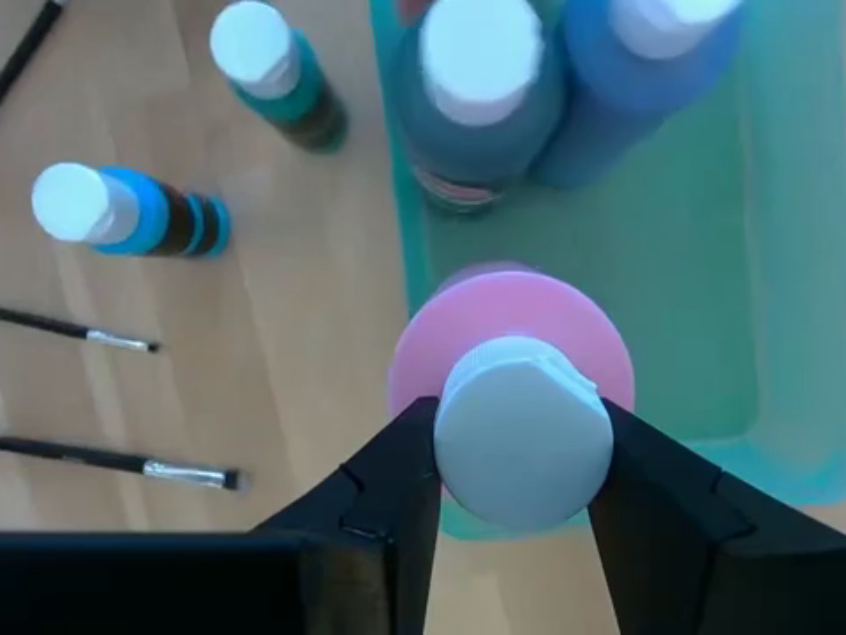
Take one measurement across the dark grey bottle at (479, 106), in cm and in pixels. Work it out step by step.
Physical span ≈ 4.8 cm
Endpoints: (393, 106), (563, 106)
Span in the image = 563 − 393 = 170 px
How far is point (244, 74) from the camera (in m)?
0.19
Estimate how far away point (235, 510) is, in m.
0.30
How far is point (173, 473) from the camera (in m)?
0.30
